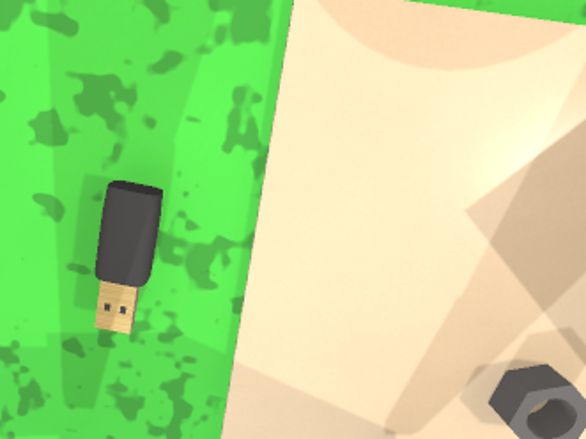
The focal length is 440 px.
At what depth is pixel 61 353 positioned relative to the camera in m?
0.10

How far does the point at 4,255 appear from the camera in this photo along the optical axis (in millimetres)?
93

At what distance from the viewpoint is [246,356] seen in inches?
4.10

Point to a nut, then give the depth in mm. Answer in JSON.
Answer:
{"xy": [551, 416], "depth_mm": 114}

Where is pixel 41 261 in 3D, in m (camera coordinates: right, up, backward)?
(-0.059, -0.010, -0.094)

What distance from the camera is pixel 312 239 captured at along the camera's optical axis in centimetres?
9.9

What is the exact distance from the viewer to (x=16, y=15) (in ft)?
0.27

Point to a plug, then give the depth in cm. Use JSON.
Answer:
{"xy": [126, 252], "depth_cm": 8.6}

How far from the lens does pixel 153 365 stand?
0.10 metres

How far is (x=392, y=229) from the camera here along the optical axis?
10.1cm

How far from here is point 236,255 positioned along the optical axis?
100 millimetres
